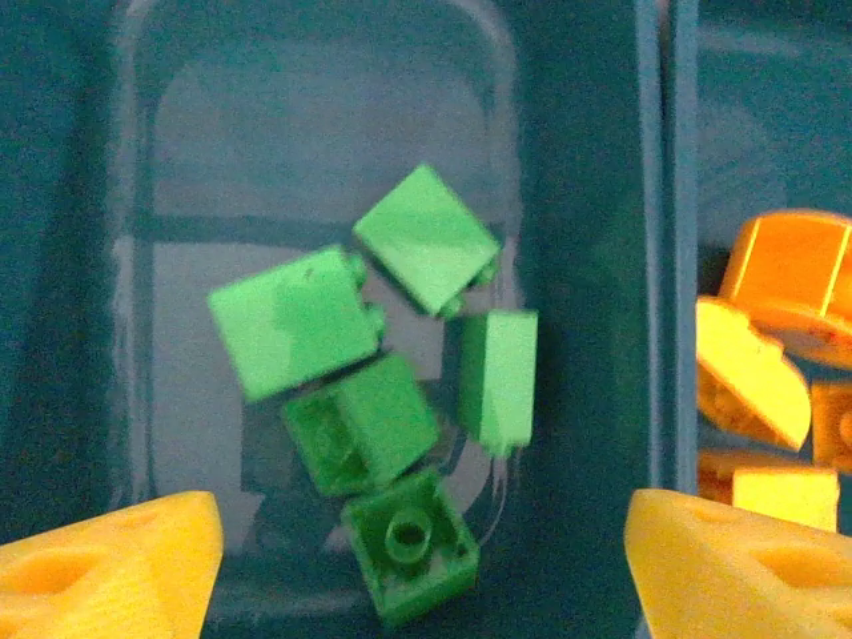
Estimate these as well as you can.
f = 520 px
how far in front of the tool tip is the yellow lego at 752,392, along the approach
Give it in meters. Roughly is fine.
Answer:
0.06 m.
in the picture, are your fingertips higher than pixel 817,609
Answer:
Yes.
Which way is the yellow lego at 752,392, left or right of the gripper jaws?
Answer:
Right.
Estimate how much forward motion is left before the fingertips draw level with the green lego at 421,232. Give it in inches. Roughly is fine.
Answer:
4 in.
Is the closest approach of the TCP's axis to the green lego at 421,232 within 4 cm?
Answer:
Yes.
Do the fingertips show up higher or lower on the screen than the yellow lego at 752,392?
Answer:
Lower.
